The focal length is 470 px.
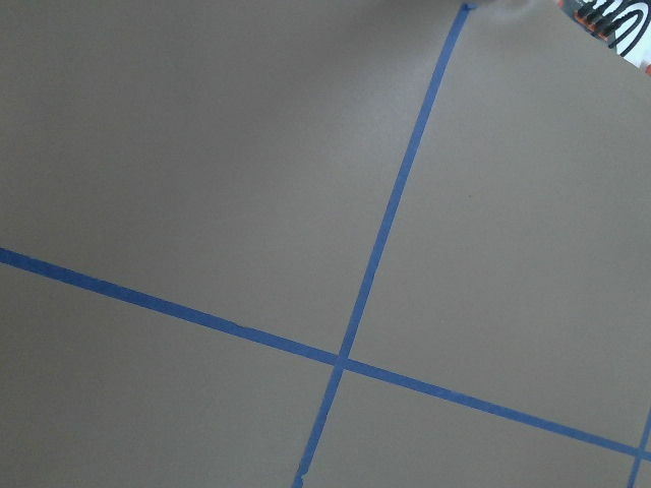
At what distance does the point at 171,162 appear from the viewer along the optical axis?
0.36 m

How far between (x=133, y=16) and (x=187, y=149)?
104mm

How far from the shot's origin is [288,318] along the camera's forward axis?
0.40m

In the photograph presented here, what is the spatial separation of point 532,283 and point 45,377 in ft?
1.44

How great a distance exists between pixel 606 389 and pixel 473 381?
0.581 ft

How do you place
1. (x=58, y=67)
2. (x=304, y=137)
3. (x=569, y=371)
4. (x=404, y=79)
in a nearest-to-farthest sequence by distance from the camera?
(x=58, y=67)
(x=304, y=137)
(x=404, y=79)
(x=569, y=371)

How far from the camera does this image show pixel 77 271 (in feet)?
1.14

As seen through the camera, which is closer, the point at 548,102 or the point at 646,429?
the point at 548,102

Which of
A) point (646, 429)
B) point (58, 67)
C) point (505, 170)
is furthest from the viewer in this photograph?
point (646, 429)

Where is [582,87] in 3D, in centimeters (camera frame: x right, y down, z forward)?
(26.8, -16.6, 49.3)

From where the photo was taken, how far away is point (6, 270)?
13.06 inches

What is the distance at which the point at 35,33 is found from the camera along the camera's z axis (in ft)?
1.09

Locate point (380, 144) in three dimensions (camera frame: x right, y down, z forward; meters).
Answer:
(0.049, -0.091, 0.422)

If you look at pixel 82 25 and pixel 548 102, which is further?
pixel 548 102

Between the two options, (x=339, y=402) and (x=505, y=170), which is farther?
(x=505, y=170)

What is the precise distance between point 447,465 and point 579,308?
216 millimetres

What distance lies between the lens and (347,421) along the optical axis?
1.378 feet

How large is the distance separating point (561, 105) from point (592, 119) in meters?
0.04

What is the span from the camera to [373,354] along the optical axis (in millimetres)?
426

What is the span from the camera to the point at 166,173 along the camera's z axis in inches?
14.34

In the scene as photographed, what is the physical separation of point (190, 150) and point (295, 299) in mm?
147

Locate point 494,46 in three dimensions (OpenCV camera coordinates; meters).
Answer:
(0.163, -0.194, 0.456)

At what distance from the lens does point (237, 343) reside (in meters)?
0.39
